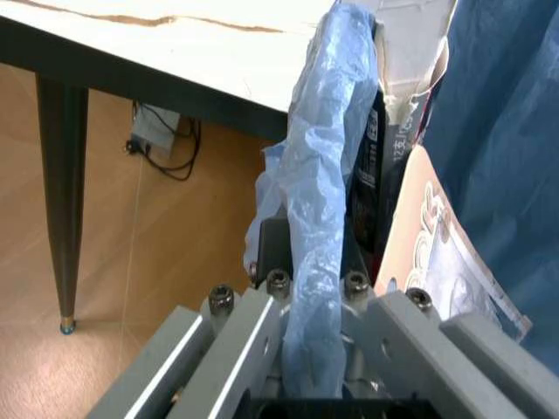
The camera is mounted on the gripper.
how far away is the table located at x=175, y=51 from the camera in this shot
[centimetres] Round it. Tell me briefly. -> 21 cm from the camera.
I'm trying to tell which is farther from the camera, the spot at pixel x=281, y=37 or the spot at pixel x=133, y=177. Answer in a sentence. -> It would be the spot at pixel x=133, y=177.
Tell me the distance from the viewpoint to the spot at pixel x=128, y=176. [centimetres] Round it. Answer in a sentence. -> The spot at pixel x=128, y=176 sits about 93 cm away.
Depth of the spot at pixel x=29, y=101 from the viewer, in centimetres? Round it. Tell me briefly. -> Roughly 87 cm.
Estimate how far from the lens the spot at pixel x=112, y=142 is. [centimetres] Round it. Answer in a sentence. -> I'd say 94 cm.
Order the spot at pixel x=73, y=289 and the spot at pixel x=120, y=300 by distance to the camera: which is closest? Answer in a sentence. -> The spot at pixel x=73, y=289 is the nearer one.
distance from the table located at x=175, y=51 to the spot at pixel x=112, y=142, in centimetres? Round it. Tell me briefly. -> Just about 88 cm.
